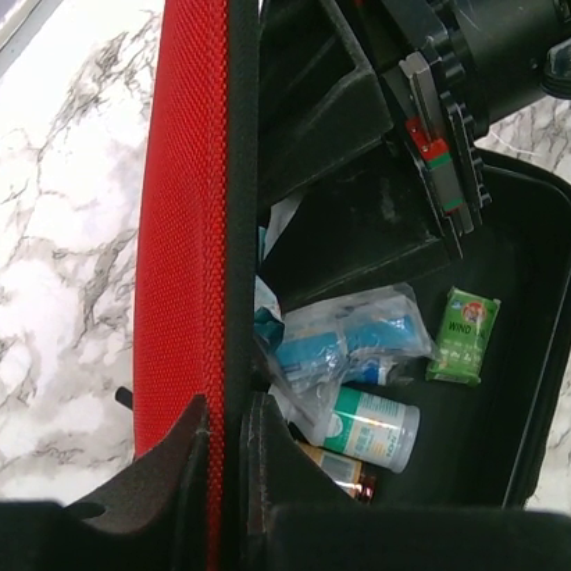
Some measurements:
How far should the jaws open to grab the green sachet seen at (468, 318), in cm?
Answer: 3.2 centimeters
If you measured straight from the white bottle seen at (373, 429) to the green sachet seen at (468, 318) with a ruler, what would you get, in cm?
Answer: 10.1 centimeters
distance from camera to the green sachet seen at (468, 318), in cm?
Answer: 36.6 centimeters
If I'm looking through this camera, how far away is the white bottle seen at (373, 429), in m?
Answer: 0.348 meters
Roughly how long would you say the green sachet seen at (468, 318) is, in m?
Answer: 0.059 meters
